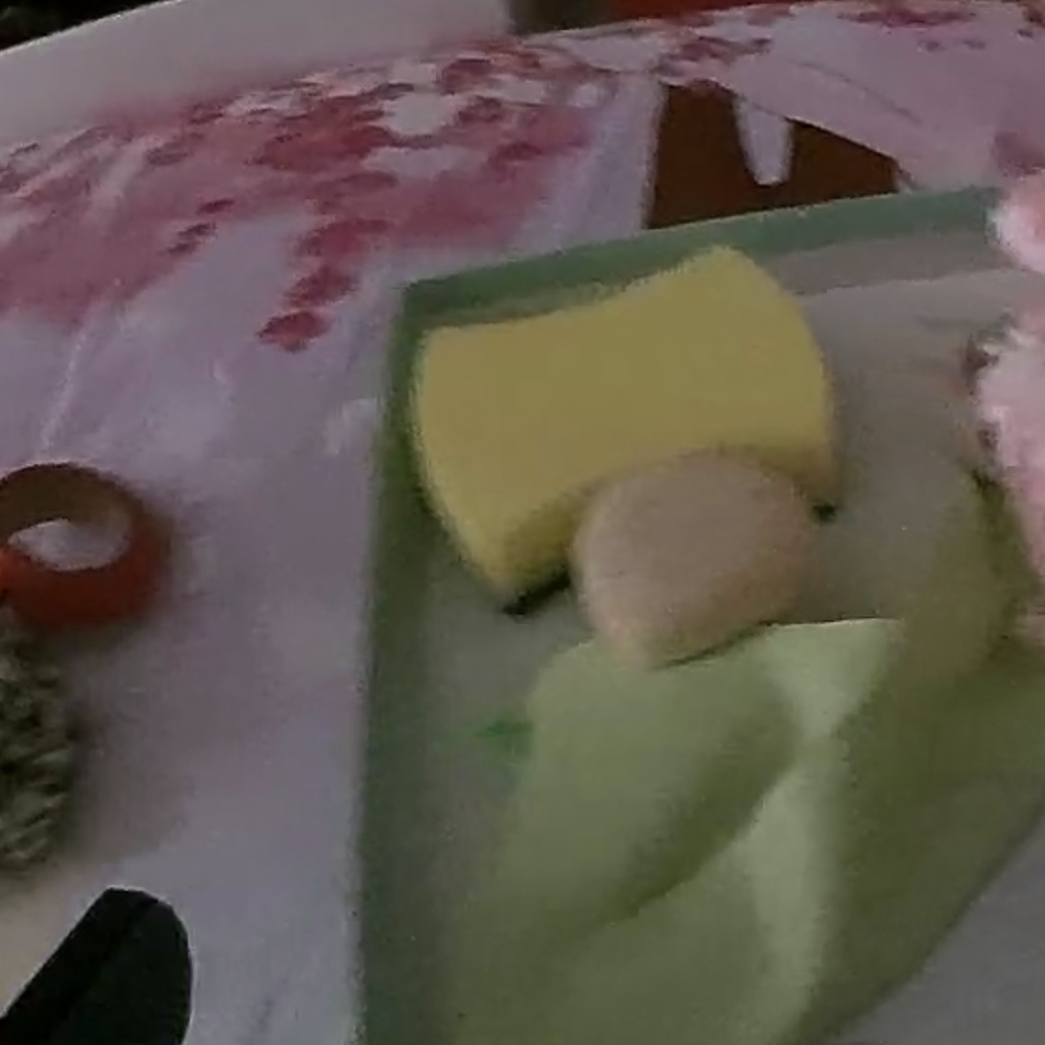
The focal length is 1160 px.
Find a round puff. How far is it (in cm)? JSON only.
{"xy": [698, 555], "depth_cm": 22.9}
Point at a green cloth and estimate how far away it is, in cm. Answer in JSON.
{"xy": [735, 837], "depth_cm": 21.3}
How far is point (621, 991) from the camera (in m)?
0.207
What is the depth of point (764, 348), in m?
0.271
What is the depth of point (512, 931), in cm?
21.3
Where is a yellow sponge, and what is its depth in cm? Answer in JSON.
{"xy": [623, 395], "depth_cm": 26.8}
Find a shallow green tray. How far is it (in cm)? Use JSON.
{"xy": [388, 743], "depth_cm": 23.9}
